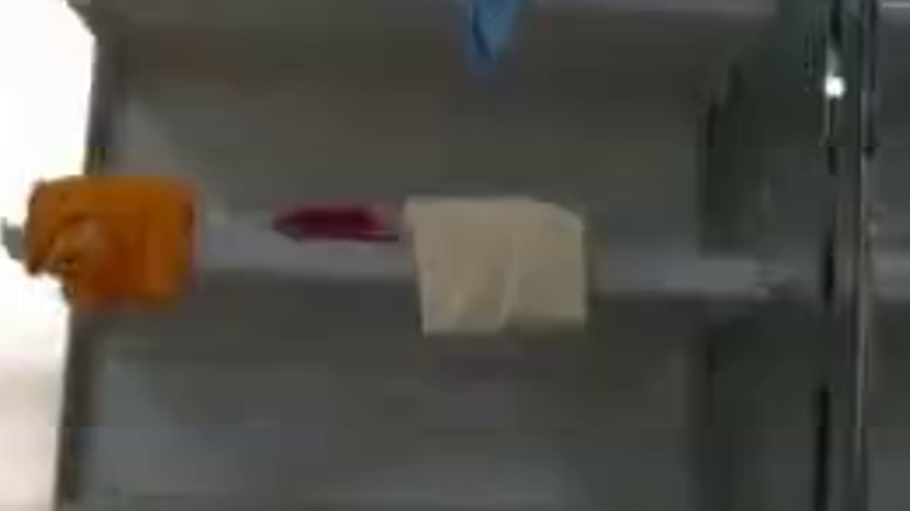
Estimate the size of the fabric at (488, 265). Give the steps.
Real size ≈ 19.1 cm
Opposite edges: (419, 268), (587, 262)
Apparent size = √((587 − 419)² + (268 − 262)²) = 168 px
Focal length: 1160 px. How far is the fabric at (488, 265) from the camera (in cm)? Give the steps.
Distance from the camera = focal length × real size ÷ apparent size = 1160 × 19.1 ÷ 168 = 131.9 cm
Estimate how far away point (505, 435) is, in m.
1.676
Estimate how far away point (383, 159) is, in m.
1.722
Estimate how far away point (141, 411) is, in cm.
165.5
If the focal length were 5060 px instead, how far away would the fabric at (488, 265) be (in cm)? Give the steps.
Distance from the camera = focal length × real size ÷ apparent size = 5060 × 19.1 ÷ 168 = 575.3 cm
